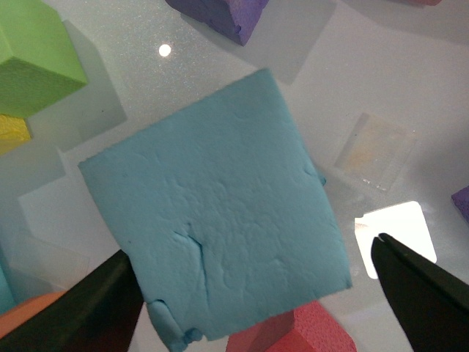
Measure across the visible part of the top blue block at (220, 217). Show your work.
Physical size: about 6.0 cm
Edge pixels: (172, 115), (268, 316)
Apparent size = sqrt((268 - 172)^2 + (316 - 115)^2) = 223 px
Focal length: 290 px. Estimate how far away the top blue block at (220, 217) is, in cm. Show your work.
Distance from the camera = focal length * physical size / apparent size = 290 * 6.0 / 223 = 7.8 cm
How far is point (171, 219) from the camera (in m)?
0.08
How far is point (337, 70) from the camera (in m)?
0.19
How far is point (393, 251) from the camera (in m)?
0.09
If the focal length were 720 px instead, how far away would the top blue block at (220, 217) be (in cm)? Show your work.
Distance from the camera = focal length * physical size / apparent size = 720 * 6.0 / 223 = 19.4 cm
